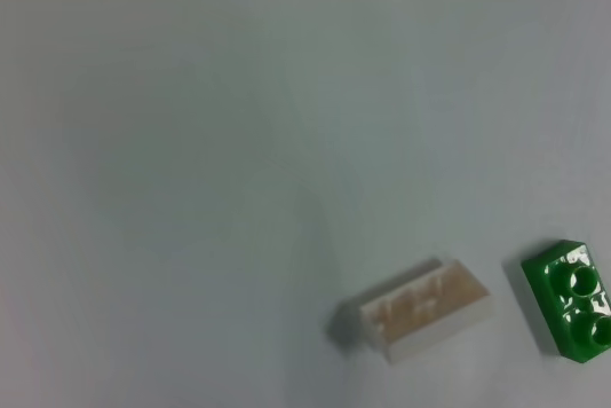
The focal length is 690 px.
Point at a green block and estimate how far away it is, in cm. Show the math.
Position in the image: (563, 277)
Edge pixels: (550, 248), (597, 354)
Apparent span = √((597 - 550)² + (354 - 248)²) = 116 px
Physical span ≈ 3.2 cm
Depth = focal length × physical span / apparent span = 690 × 3.2 / 116 = 19.0 cm
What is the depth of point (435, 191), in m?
0.20
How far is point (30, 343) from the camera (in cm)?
18.1
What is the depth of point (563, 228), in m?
0.20
